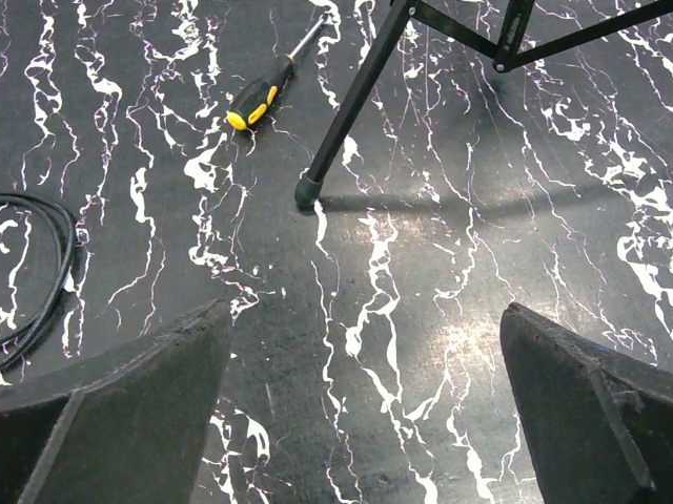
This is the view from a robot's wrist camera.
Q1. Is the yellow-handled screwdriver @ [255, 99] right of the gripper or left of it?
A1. Left.

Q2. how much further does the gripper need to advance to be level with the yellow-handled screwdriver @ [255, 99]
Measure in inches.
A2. 10.4 inches.

